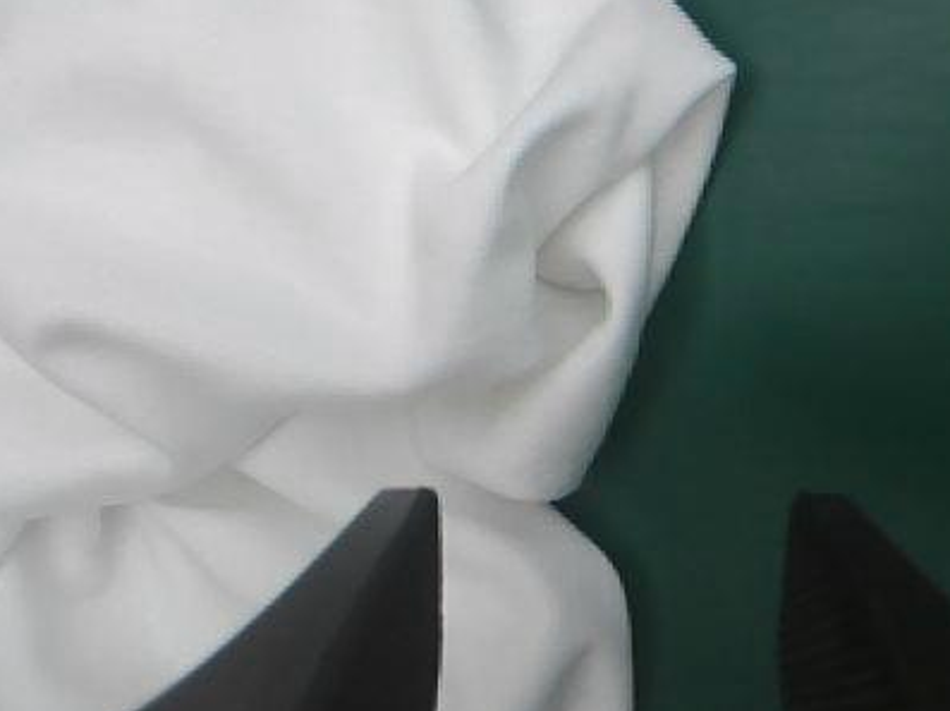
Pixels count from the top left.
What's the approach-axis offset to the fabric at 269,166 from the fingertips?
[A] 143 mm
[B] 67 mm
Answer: B
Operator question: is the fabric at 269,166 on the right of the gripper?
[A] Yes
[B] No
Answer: B
